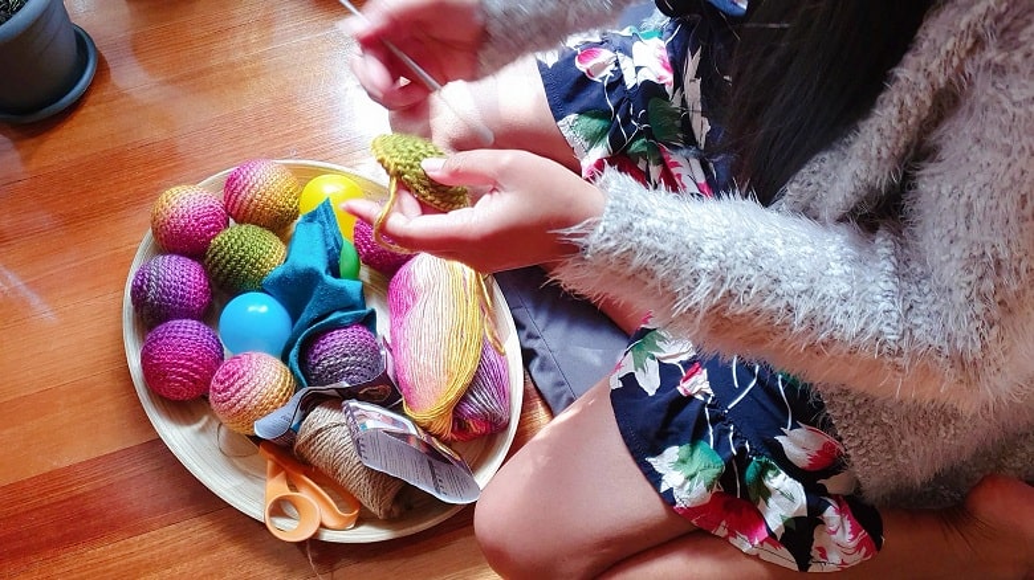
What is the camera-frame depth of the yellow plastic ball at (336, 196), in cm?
104.1
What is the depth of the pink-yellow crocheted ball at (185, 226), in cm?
98.7
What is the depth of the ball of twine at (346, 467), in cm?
90.5
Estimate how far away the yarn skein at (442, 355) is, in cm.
94.0
